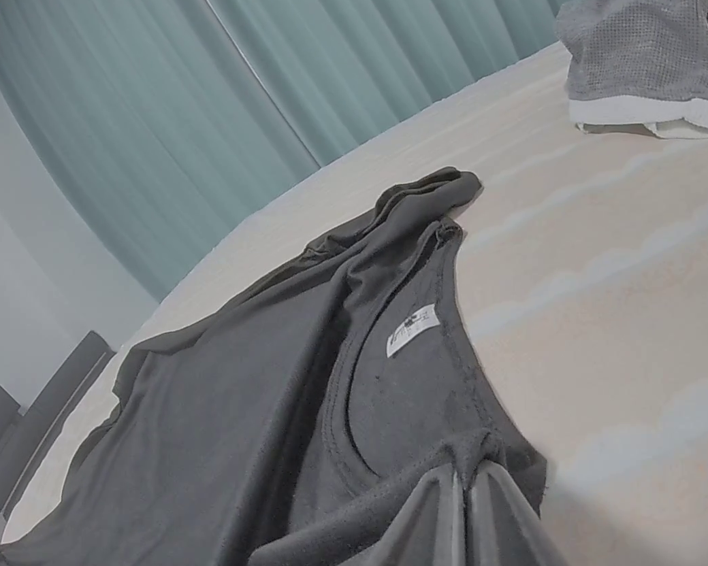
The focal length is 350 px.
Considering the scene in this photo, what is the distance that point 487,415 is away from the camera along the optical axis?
0.110 m

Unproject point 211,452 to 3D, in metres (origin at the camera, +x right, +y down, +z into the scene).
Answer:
(-0.096, 0.106, 0.215)

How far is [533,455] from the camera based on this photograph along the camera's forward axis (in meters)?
0.089

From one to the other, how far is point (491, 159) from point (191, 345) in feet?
1.311

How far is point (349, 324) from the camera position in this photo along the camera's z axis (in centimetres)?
22.2

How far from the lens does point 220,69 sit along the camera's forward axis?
4.862 feet

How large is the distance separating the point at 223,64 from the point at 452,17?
1.014m

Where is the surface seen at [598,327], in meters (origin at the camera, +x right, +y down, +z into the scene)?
(0.086, 0.016, 0.105)

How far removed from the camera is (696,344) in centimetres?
7.3

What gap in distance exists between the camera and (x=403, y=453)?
0.122 meters

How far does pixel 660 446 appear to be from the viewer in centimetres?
6.4

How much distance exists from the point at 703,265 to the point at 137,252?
9.000ft

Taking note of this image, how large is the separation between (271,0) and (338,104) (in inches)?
21.10

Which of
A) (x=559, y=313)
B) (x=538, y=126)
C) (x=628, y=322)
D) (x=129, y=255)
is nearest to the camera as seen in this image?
(x=628, y=322)

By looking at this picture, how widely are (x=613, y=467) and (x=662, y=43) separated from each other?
0.274 m

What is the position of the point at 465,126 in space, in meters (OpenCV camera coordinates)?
(0.156, -0.233, 0.477)

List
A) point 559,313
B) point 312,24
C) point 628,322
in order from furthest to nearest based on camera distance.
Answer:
point 312,24
point 559,313
point 628,322

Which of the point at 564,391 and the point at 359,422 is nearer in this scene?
the point at 564,391

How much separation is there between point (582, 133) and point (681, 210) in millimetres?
153

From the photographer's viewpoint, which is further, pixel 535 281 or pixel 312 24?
pixel 312 24

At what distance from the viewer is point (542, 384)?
105 mm

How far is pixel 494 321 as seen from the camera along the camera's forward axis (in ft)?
0.470
